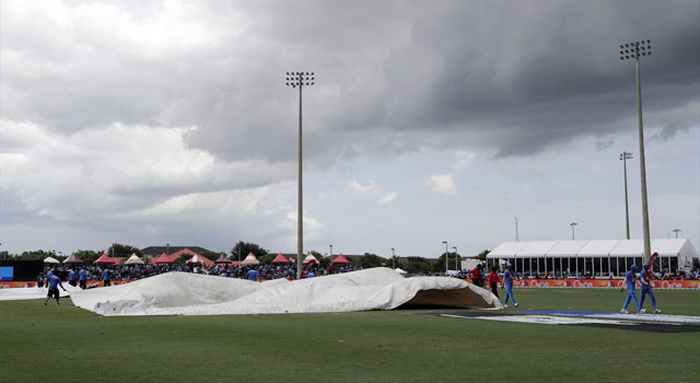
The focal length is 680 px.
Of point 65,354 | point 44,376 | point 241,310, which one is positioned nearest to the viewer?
point 44,376

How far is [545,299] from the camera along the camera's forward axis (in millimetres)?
32531

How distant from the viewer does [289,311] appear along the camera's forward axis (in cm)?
2406

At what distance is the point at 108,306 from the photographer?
2359 cm

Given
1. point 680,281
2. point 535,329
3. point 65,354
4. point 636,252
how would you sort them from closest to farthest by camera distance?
point 65,354, point 535,329, point 680,281, point 636,252

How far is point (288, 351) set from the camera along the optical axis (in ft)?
40.1

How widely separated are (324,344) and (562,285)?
45.0 meters

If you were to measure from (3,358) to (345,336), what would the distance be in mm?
6737

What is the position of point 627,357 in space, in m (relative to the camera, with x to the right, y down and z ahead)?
(4.45, 2.66, 10.98)

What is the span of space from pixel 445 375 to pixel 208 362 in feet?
12.6

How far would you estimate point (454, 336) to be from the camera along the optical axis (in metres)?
14.7

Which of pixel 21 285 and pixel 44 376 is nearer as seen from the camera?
pixel 44 376

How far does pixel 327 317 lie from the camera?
21281mm

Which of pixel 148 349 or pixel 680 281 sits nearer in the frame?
pixel 148 349

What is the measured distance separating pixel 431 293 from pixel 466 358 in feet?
49.7

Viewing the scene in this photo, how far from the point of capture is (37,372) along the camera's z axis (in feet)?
32.3

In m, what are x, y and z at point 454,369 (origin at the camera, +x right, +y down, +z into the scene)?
(1.51, 2.57, 9.89)

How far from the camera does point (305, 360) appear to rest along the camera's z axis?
1103 cm

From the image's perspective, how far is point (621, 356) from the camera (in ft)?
36.4

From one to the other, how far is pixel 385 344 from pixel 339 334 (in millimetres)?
2415

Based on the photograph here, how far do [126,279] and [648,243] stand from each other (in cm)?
4255

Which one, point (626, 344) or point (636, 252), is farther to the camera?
point (636, 252)

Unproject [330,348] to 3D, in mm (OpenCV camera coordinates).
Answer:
(-357, 2928, 12758)
